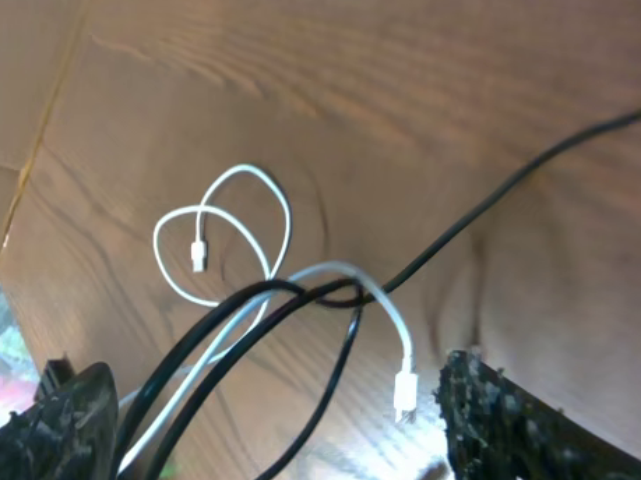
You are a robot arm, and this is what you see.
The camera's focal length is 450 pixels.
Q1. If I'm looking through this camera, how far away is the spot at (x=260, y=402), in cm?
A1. Around 33.9cm.

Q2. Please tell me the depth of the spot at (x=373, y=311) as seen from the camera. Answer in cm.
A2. Around 29.6cm.

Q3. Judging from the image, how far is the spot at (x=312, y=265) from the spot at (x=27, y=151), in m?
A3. Around 0.670m.

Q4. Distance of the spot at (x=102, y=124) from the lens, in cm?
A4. Around 58.9cm.

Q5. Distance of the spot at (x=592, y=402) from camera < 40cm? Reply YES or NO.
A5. YES.

